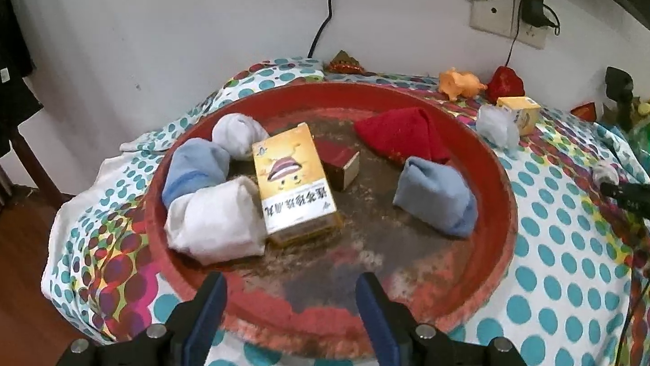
Between the red cloth seen at 402,133 and the round red tray, the one that lies farther from the camera is the red cloth.
The real-world width of the yellow box seen at 299,205 is close to 49 millimeters.
